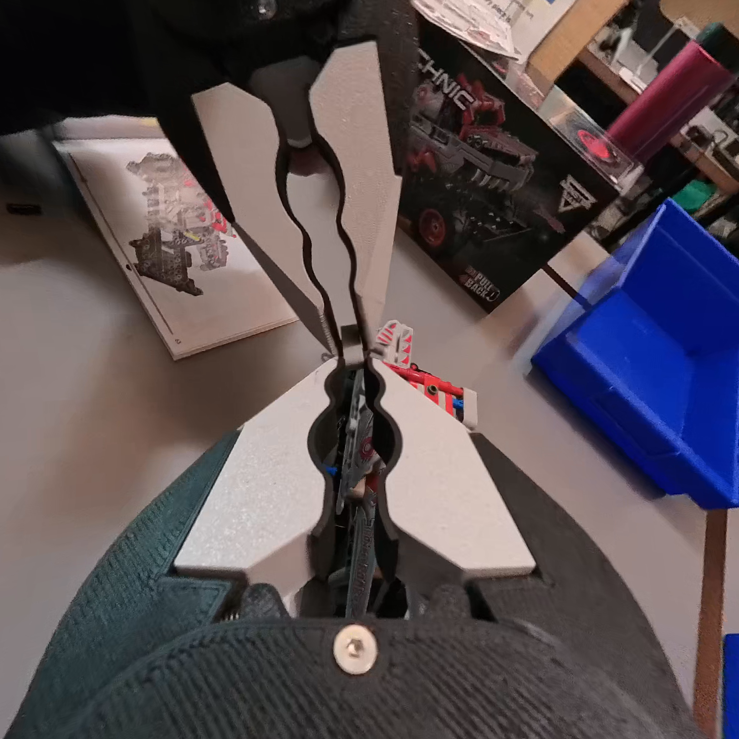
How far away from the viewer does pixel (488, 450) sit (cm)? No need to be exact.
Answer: About 9cm.
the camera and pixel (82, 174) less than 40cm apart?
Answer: Yep.
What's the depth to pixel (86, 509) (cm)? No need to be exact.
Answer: About 17cm.
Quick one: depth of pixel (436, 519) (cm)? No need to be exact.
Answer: About 7cm.
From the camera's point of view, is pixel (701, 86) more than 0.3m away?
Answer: Yep.
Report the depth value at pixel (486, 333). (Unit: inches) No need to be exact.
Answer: About 15in.
